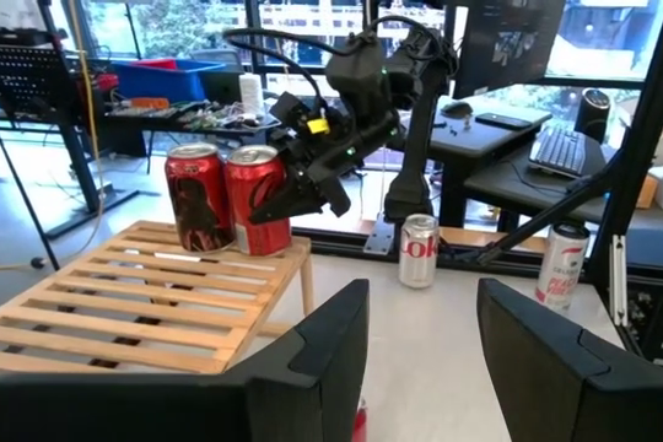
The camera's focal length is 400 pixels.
**Question:** Along the line the hand is pointing, how far ahead of the fingertips does the red can lie?
A: 2 inches B: 7 inches C: 4 inches D: 13 inches
**Answer:** D

**Question:** The red can, left of the hand or right of it?
A: right B: left
**Answer:** B

